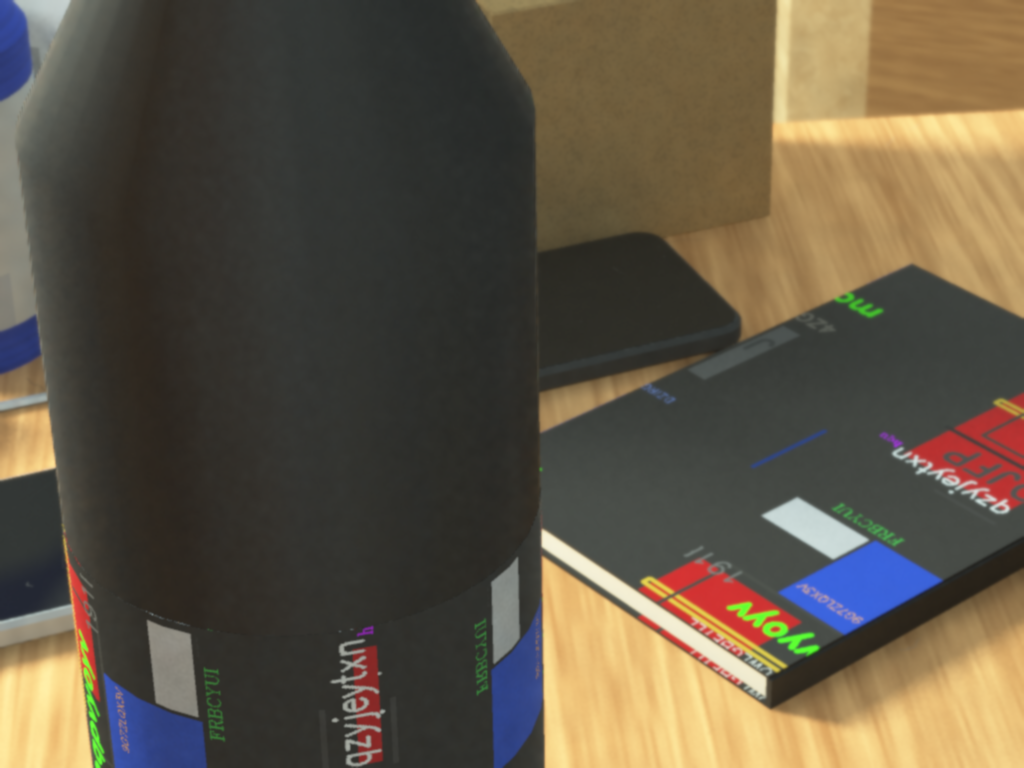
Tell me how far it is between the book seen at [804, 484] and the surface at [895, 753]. 0.108 m
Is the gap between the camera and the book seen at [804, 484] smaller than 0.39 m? No
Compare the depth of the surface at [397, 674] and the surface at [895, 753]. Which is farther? The surface at [895, 753]
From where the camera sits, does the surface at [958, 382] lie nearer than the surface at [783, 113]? Yes
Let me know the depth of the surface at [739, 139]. 0.901 m
